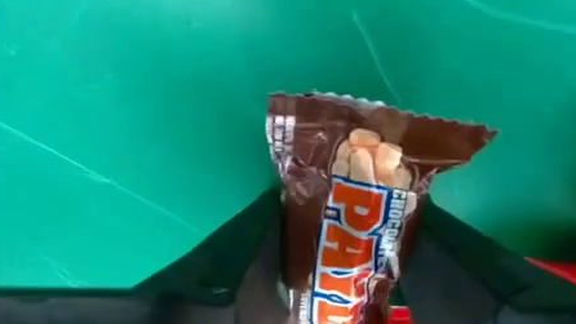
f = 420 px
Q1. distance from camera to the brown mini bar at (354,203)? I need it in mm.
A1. 82 millimetres

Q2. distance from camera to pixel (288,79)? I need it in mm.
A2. 94 millimetres

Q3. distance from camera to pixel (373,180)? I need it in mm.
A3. 80 millimetres

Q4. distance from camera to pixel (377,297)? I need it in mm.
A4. 90 millimetres

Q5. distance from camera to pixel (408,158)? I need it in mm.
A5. 79 millimetres

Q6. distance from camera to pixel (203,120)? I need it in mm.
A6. 100 millimetres

